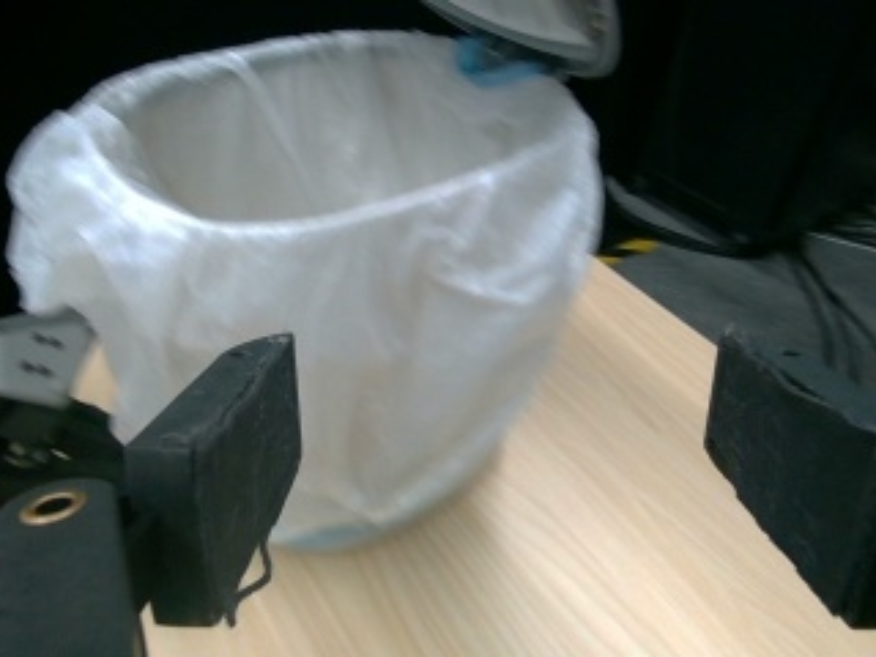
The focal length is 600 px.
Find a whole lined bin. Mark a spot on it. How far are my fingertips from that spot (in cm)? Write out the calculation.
Where the fingertips would meet: at (497, 362), depth ≈ 11.2 cm
Whole lined bin: at (324, 258), depth ≈ 19.9 cm
Ahead = object depth - fingertip depth = 19.9 - 11.2 = 8.7 cm
Right of the fingertips ≈ -5.1 cm
Down from the fingertips ≈ -3.0 cm
Total distance = √(ahead² + right² + down²) = √(8.7² + (-5.1)² + (-3.0)²) = 10.5 cm
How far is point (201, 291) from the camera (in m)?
0.201
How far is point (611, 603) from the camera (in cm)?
34.6
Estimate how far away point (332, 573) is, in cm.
35.3
